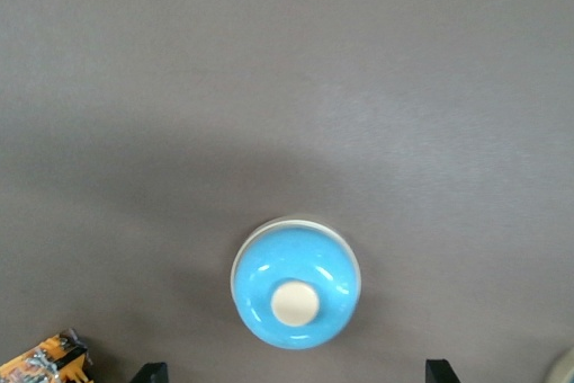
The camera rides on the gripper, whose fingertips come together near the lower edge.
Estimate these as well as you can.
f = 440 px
I want to know the distance between the gripper fingertips and the bell. 1.5 inches
